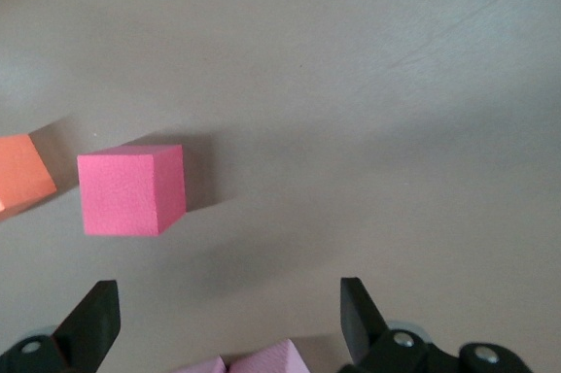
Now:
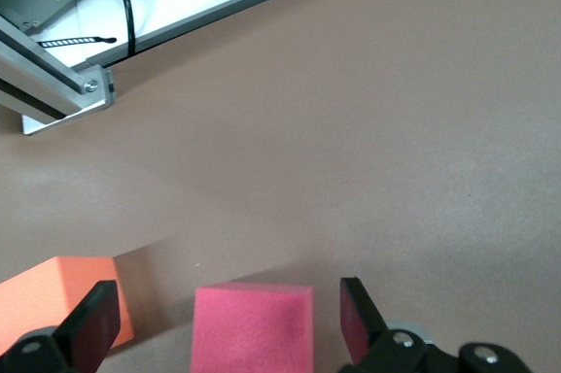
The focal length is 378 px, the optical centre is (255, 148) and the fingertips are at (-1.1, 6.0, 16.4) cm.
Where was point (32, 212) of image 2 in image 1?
out of view
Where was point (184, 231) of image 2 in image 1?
[81, 109]
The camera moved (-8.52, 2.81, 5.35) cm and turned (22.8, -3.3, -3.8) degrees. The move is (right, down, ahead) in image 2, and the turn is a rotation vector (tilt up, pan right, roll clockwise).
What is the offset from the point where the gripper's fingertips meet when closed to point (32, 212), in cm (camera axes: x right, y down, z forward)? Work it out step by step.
Same point in image 1: out of view, so can't triangulate
Depth by eye ≈ 30.8 cm
Right of the camera ≈ -18.4 cm
Down from the camera ≈ 5.3 cm
From the fingertips = (right, down, depth) - fingertips = (-18.4, 5.3, 30.8) - (-1.1, 6.0, 16.4) = (-17.3, -0.7, 14.4) cm
Would the fingertips close on that exact spot? no
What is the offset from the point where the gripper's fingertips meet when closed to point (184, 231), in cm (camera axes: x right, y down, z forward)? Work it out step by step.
Same point in image 1: (81, 109)
Lens distortion: small
Without the rotation = (81, 109) rotated by (-22.8, 3.3, 3.8) degrees = (100, 251)
Shift in x = 100 - 184 = -84 px
Pixels from centre = 100 - 255 = -155 px
Depth = (focal length * move right - pixels from centre * move ahead) / shift = (378 * (-8.52) - (-155) * 5.35) / (-84) = (-3220.56 - (-829.25)) / (-84) = -2391.31 / (-84) = 28.5 cm
Right of the camera = (x - centre x) * depth / focal length = (184 - 255) * 28.5 / 378 = -5.4 cm
Down from the camera = (y - centre y) * depth / focal length = (231 - 148) * 28.5 / 378 = 6.3 cm
From the fingertips = (right, down, depth) - fingertips = (-5.4, 6.3, 28.5) - (-1.1, 6.0, 16.4) = (-4.3, 0.3, 12.1) cm
Would the fingertips close on that exact spot? no
